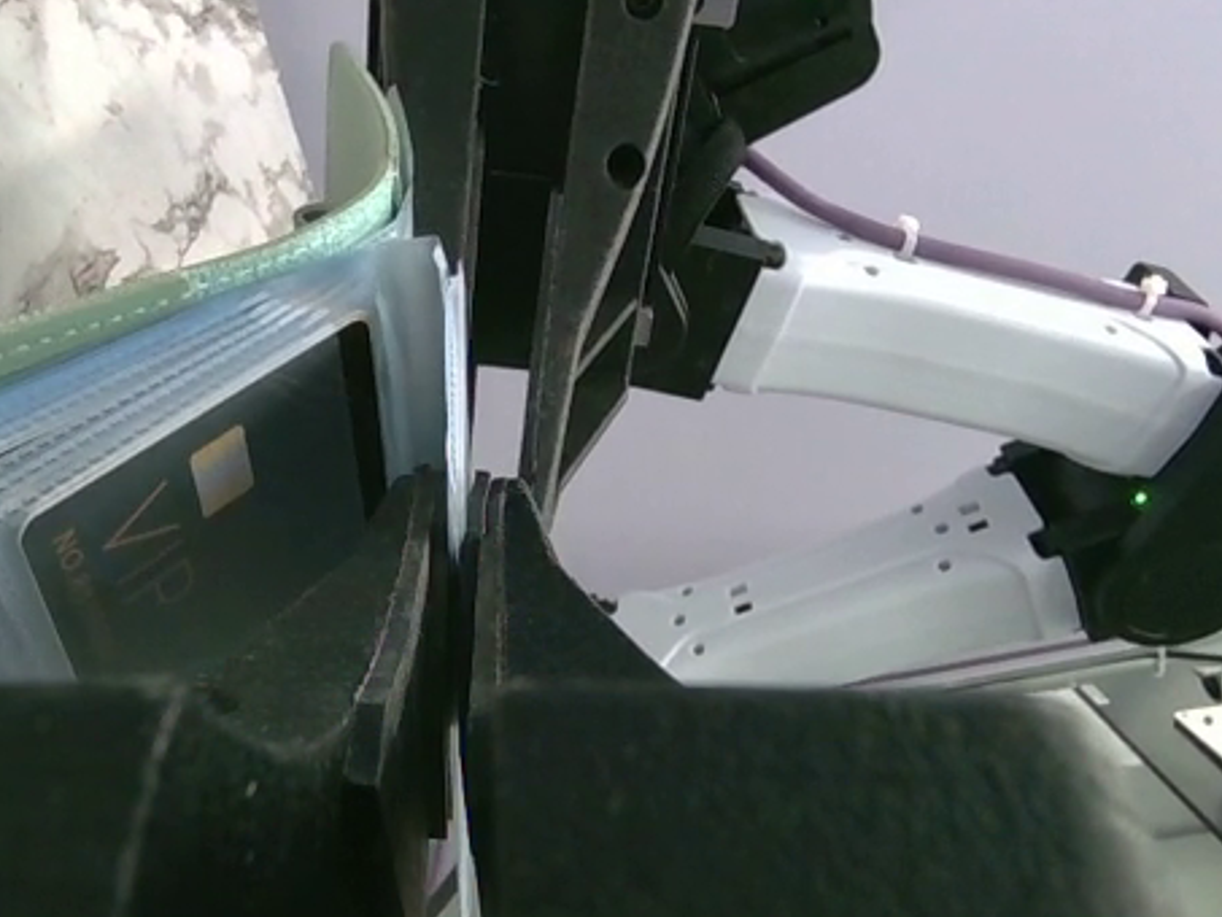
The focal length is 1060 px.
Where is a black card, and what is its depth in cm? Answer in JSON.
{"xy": [184, 548], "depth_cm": 14.0}
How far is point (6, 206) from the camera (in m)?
0.34
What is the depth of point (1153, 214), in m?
0.70
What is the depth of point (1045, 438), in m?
0.38
